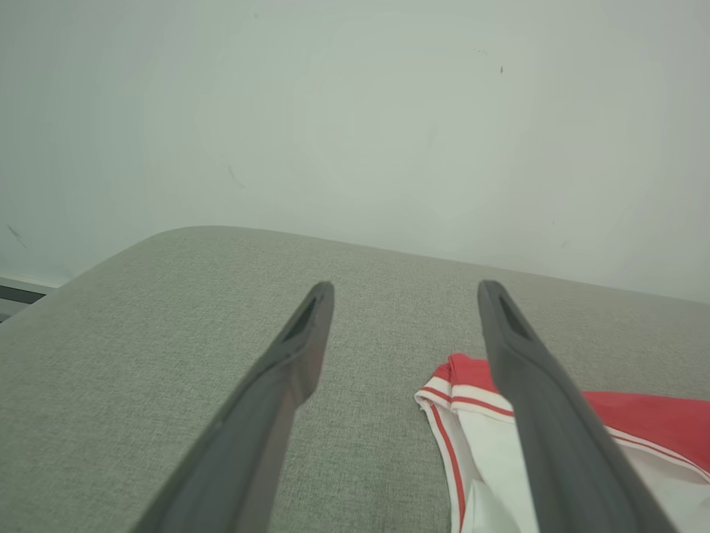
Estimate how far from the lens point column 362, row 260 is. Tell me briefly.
It's roughly 42.9 cm from the lens.
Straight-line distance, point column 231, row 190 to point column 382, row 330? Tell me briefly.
Best guess: 46.0 cm.
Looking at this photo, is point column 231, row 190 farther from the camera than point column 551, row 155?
Yes
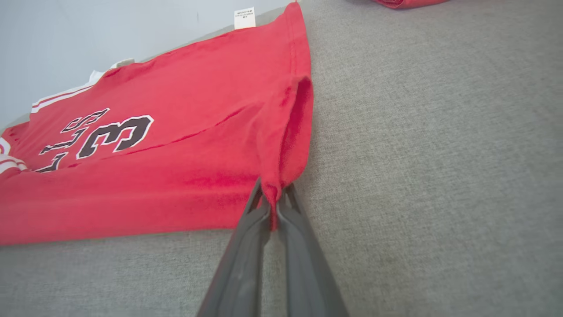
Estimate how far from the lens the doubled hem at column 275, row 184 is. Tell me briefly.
It's roughly 9.9 cm from the lens.
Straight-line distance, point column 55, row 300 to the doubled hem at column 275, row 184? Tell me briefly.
Best guess: 17.0 cm.
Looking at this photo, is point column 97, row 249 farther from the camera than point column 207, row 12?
No
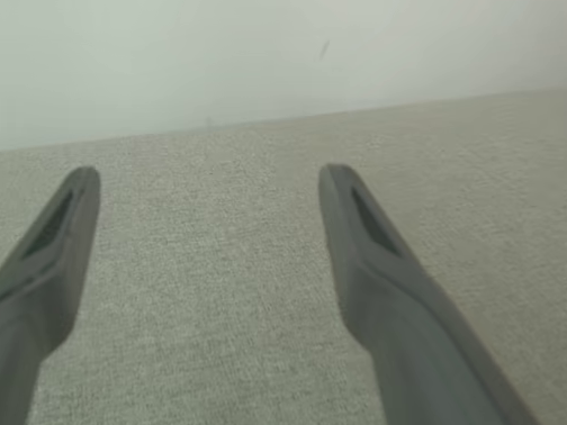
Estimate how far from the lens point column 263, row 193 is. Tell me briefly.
It's roughly 29.4 cm from the lens.
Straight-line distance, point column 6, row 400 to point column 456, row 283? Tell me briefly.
Best guess: 20.6 cm.
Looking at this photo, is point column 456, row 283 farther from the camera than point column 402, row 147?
No
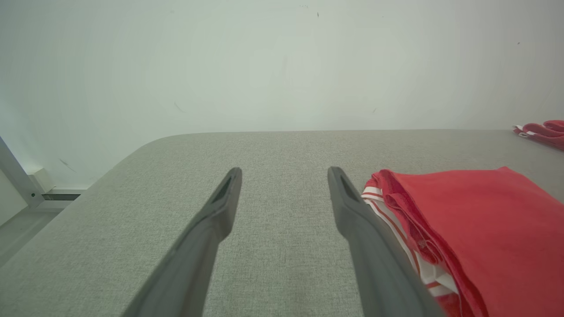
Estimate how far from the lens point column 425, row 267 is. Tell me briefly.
It's roughly 20.1 cm from the lens.
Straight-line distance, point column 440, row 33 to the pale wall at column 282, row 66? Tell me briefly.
Best guess: 43.0 cm.
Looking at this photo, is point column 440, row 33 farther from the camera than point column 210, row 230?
Yes
